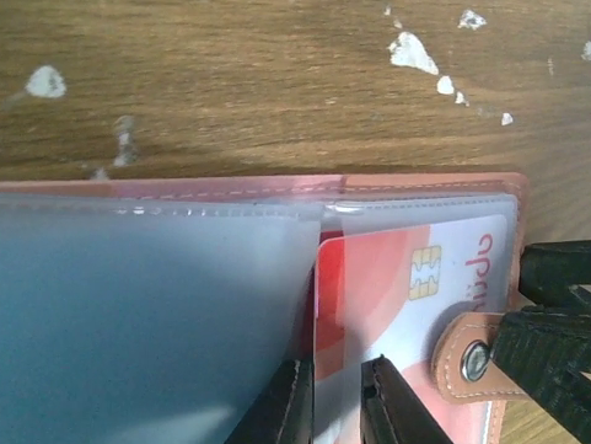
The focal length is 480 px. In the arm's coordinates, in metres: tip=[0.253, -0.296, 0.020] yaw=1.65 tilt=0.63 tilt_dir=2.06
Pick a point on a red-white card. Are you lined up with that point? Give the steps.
Red-white card: pixel (391, 288)
Where the gripper would land if it went straight down: (337, 389)
Error right in the picture ≈ 0.014 m
Error up in the picture ≈ 0.019 m
Picture right, in the arm's axes = (cos(yaw), sin(yaw)) = (cos(1.65), sin(1.65)) = (-0.079, 0.997)
Picture up, in the arm's axes = (-sin(yaw), cos(yaw)) = (-0.997, -0.079)
Move = error right × picture right + error up × picture up = 0.014 × (-0.079, 0.997) + 0.019 × (-0.997, -0.079) = (-0.020, 0.012) m
Target = tip + move = (0.253, -0.296) + (-0.020, 0.012) = (0.233, -0.284) m
Distance to move = √((-0.020)² + 0.012²) = 0.023 m
Lined up (within 0.02 m)? 0.023 ≥ 0.02, so no
